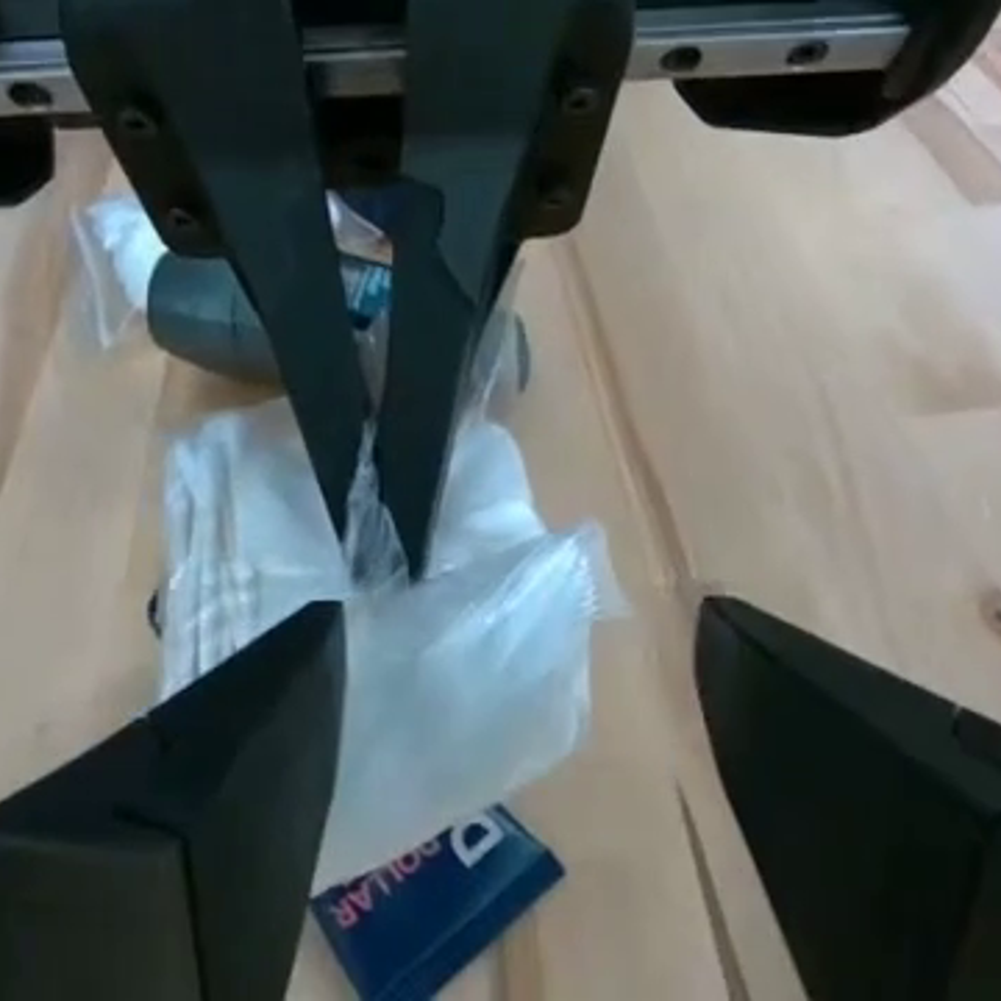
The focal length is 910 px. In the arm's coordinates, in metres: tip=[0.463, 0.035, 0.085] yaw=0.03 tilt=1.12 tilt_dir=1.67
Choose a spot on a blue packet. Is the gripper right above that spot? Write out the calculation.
Blue packet: at (437, 896)
Where the gripper would land: (546, 685)
Gap right in the picture ~ -0.026 m
Gap up in the picture ~ 0.004 m
Picture right, in the arm's axes = (cos(yaw), sin(yaw)) = (cos(0.03), sin(0.03)) = (1.000, 0.030)
Picture up, in the arm's axes = (-sin(yaw), cos(yaw)) = (-0.030, 1.000)
Move = gap right * picture right + gap up * picture up = -0.026 * (1.000, 0.030) + 0.004 * (-0.030, 1.000) = (-0.026, 0.003) m
New position = tip + move = (0.463, 0.035) + (-0.026, 0.003) = (0.437, 0.038) m
Distance to move = sqrt((-0.026)**2 + 0.003**2) = 0.026 m
Lined up (within 0.02 m)? 0.026 >= 0.02, so no
